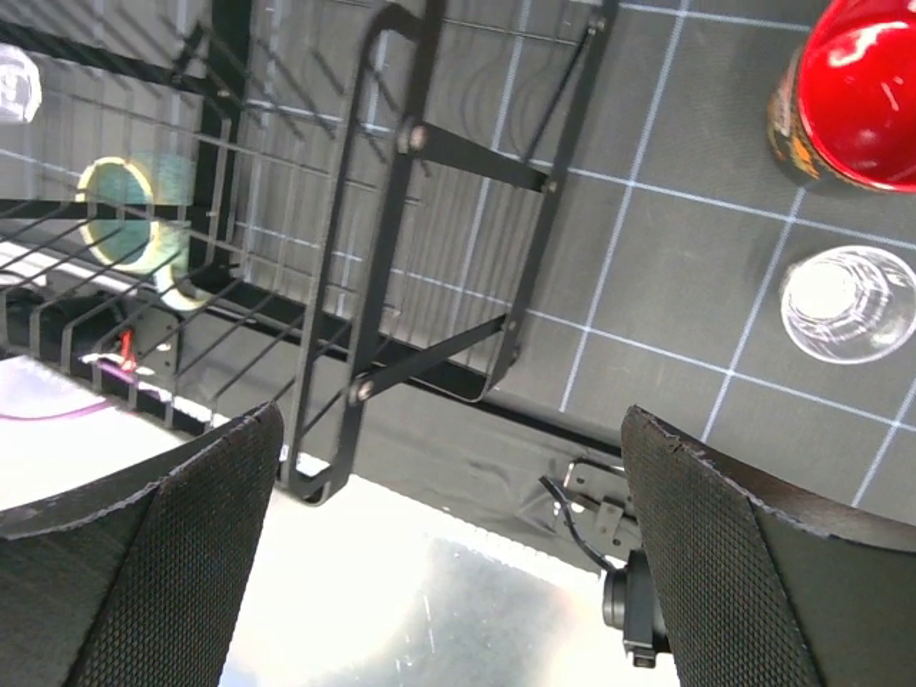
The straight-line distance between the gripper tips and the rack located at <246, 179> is 17.3 in.
